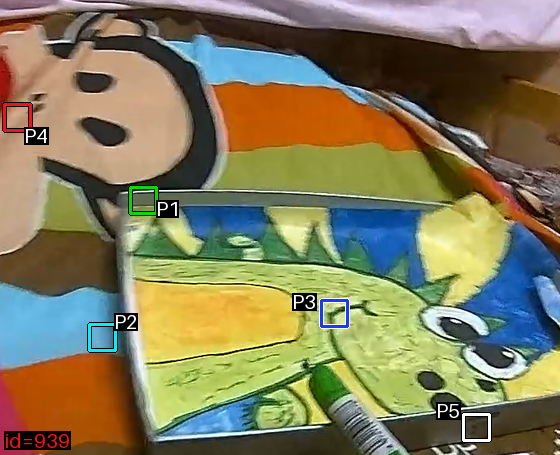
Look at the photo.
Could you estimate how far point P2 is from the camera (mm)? 334 millimetres.
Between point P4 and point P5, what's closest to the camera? Point P5.
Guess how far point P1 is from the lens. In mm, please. 450 millimetres.
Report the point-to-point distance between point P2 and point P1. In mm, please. 145 millimetres.
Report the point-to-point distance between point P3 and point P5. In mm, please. 136 millimetres.
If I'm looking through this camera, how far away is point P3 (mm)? 407 millimetres.
